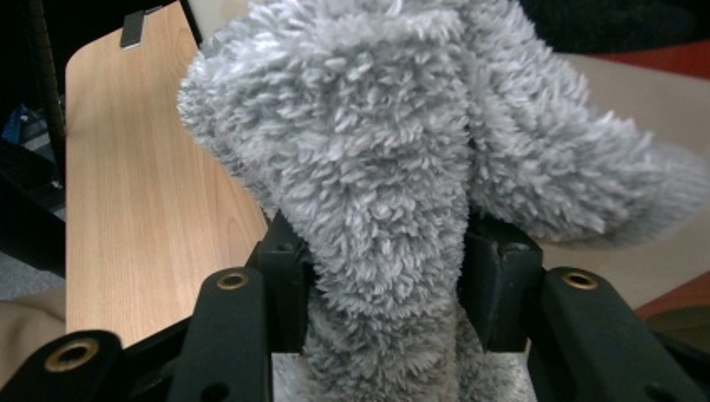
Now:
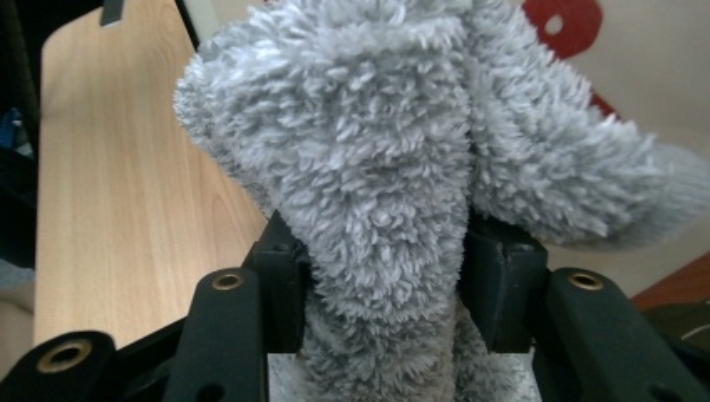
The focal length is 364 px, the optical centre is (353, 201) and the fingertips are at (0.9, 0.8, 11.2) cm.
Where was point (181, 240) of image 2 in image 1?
[199, 259]
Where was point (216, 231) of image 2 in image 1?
[231, 252]
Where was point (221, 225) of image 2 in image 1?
[236, 246]
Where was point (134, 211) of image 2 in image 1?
[155, 230]
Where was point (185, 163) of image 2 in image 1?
[202, 186]
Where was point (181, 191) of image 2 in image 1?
[199, 213]
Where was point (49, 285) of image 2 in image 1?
[78, 296]
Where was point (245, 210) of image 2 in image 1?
[256, 230]
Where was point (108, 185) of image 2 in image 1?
[130, 203]
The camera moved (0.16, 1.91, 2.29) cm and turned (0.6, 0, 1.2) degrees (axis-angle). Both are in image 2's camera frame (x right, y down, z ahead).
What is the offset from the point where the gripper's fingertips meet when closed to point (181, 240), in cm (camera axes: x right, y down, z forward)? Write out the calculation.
Match in image 1: (199, 259)
Lens distortion: small
Without the rotation = (199, 259) rotated by (-0.6, 0, -1.2) degrees = (200, 266)
Shift in y = 266 - 240 = 26 px
Pixels from centre = 266 - 201 = 65 px
Depth = (focal length × move down - pixels from centre × move ahead) / shift = (364 × 1.91 - 65 × 2.29) / 26 = (695.24 - 148.85) / 26 = 546.39 / 26 = 21.0 cm
Right of the camera = (x - centre x) × depth / focal length = (181 - 353) × 21.0 / 364 = -9.9 cm
Down from the camera = (y - centre y) × depth / focal length = (240 - 201) × 21.0 / 364 = 2.2 cm
From the fingertips = (right, down, depth) - fingertips = (-9.9, 2.2, 21.0) - (0.9, 0.8, 11.2) = (-10.8, 1.4, 9.8) cm
Between the fingers? no
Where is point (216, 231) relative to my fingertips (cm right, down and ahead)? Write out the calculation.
Match in image 1: (231, 252)
Lens distortion: small
Without the rotation = (231, 252) rotated by (-0.6, 0, -1.2) degrees = (232, 258)
Shift in y = 258 - 231 = 27 px
Pixels from centre = 258 - 201 = 57 px
Depth = (focal length × move down - pixels from centre × move ahead) / shift = (364 × 1.91 - 57 × 2.29) / 27 = (695.24 - 130.53) / 27 = 564.71 / 27 = 20.9 cm
Right of the camera = (x - centre x) × depth / focal length = (216 - 353) × 20.9 / 364 = -7.9 cm
Down from the camera = (y - centre y) × depth / focal length = (231 - 201) × 20.9 / 364 = 1.7 cm
From the fingertips = (right, down, depth) - fingertips = (-7.9, 1.7, 20.9) - (0.9, 0.8, 11.2) = (-8.8, 0.9, 9.7) cm
Between the fingers? no
